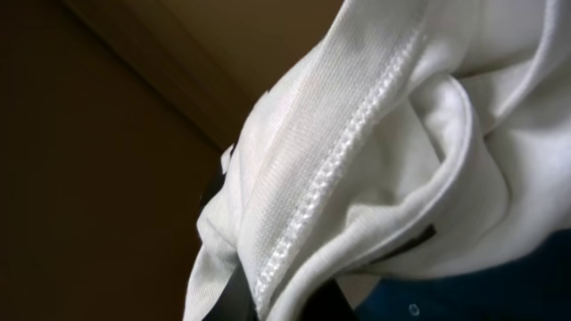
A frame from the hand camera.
Which is nearer in depth, the surface at (376, 86) or the surface at (153, 154)? Tell me briefly. Answer: I'd say the surface at (376, 86).
Which is nearer in depth, the surface at (441, 33) or the surface at (263, 61)? Tell me briefly. Answer: I'd say the surface at (441, 33).
The surface at (238, 74) is how far from the camera? Use mm. Roughly is fine. Tell me briefly. Answer: The camera is 478 millimeters from the surface at (238, 74).
The surface at (220, 61): more than 1000 millimeters from the lens or not? Yes or no? Answer: No.
Judge whether the surface at (177, 25) lies more than 1100 millimeters away from the camera. Yes or no? Answer: No.
what's the real distance the surface at (376, 86) to the surface at (220, 61)
Use mm. Roughly is fine. Tell me briefly. Answer: ~430 millimeters
